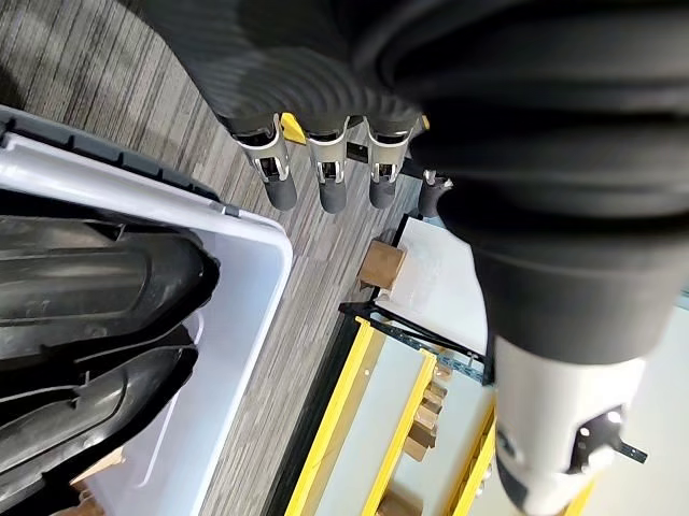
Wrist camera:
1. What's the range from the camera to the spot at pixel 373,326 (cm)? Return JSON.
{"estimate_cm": 133.2}
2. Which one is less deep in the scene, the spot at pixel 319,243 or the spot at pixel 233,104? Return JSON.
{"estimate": "spot at pixel 233,104"}
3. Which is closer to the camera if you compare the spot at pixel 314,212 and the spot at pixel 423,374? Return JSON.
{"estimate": "spot at pixel 314,212"}
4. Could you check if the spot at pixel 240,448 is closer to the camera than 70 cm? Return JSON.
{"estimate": false}
